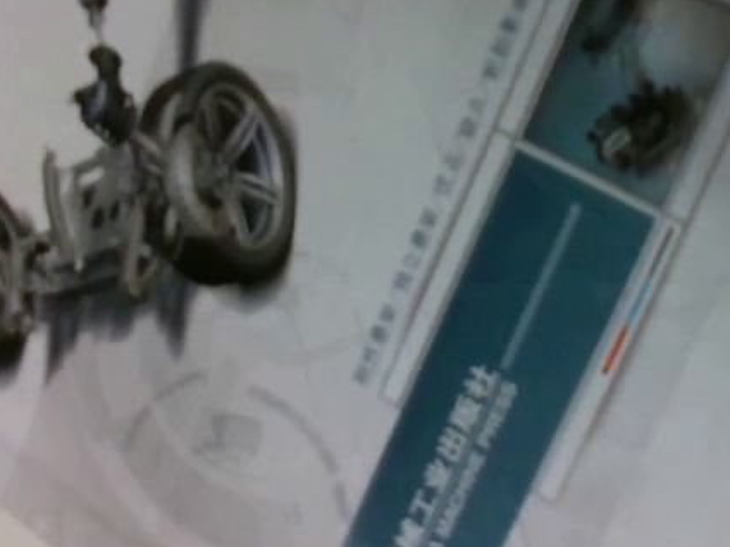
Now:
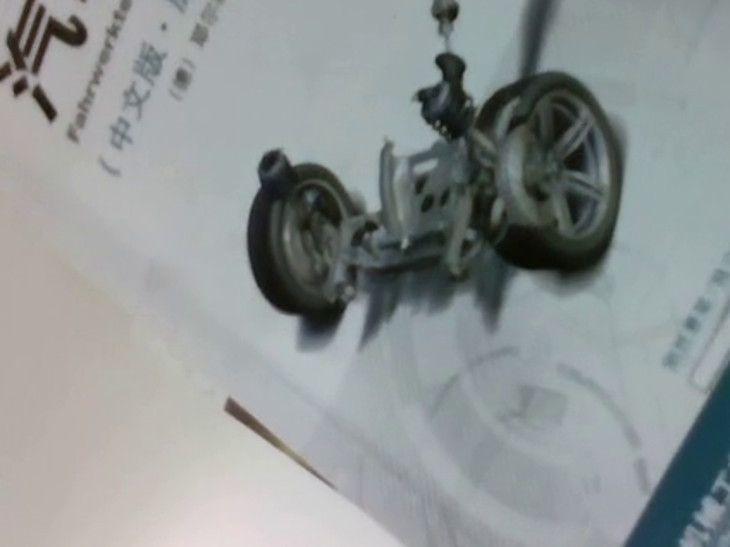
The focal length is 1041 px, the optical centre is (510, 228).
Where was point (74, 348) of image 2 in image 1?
out of view
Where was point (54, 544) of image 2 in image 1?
out of view
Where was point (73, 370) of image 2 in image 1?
out of view
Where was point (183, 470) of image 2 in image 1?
out of view
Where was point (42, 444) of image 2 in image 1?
out of view
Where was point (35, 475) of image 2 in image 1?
out of view
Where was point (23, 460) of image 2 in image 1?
out of view
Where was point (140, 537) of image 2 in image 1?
out of view
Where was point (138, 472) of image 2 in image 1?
out of view
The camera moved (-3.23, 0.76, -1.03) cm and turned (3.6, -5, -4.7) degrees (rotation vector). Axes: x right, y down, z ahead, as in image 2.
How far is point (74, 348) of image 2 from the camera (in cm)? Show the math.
Match in image 1: out of view, so can't triangulate
Estimated depth ~ 24.8 cm
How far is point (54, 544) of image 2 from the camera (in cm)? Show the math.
Match in image 1: out of view, so can't triangulate
Estimated depth ~ 25.0 cm
